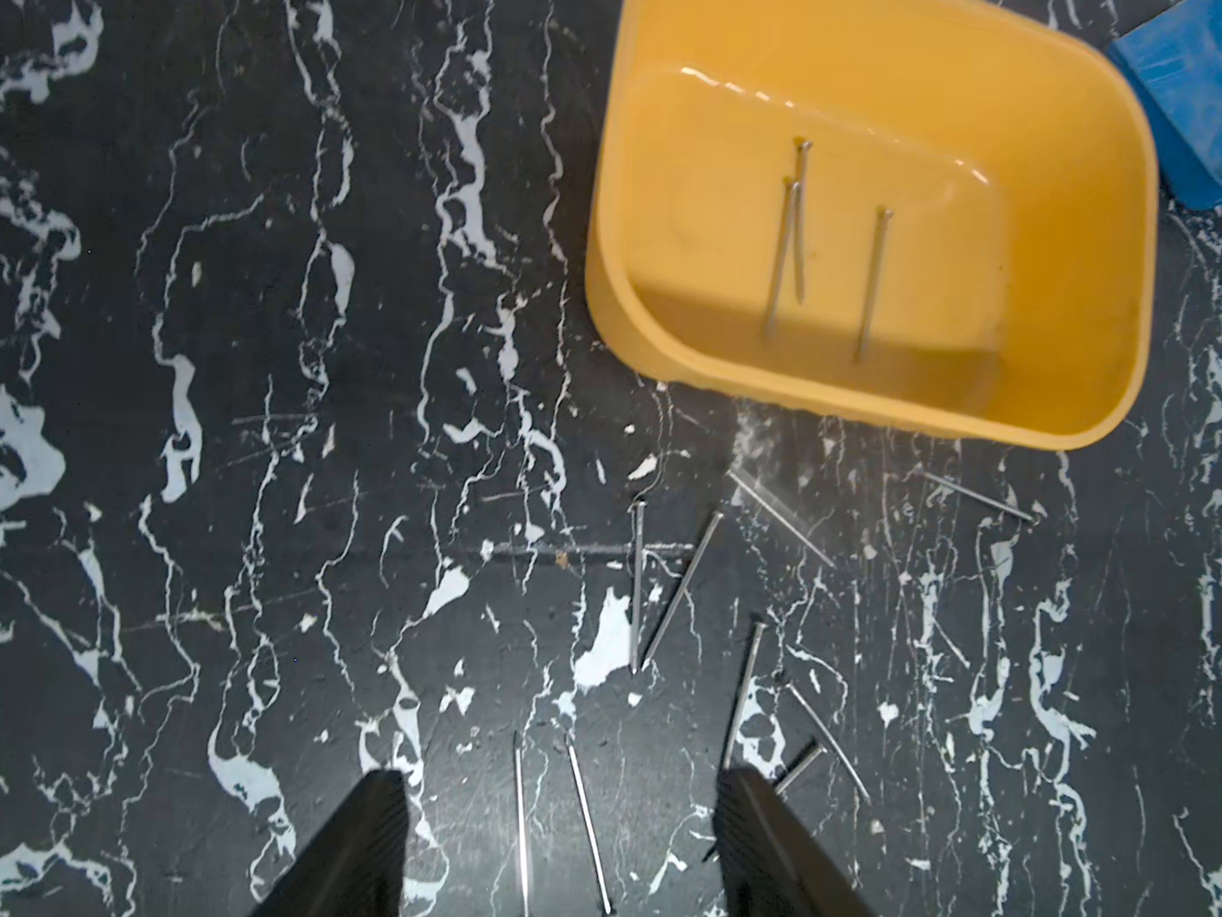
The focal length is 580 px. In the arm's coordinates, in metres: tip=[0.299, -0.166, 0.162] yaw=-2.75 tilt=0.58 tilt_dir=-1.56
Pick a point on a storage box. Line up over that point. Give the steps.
Storage box: pixel (878, 404)
Spot straight below the gripper: (480, 625)
Gap right in the image ≈ 0.138 m
Gap up in the image ≈ 0.082 m
Image right, in the arm's axes = (cos(yaw), sin(yaw)) = (cos(-2.75), sin(-2.75)) = (-0.924, -0.382)
Image up, in the arm's axes = (-sin(yaw), cos(yaw)) = (0.382, -0.924)
Move = gap right × image right + gap up × image up = 0.138 × (-0.924, -0.382) + 0.082 × (0.382, -0.924) = (-0.096, -0.128) m
Target = tip + move = (0.299, -0.166) + (-0.096, -0.128) = (0.203, -0.294) m
Length of the move = √((-0.096)² + (-0.128)²) = 0.160 m
Already lined up (within 0.02 m)? 0.160 ≥ 0.02, so no
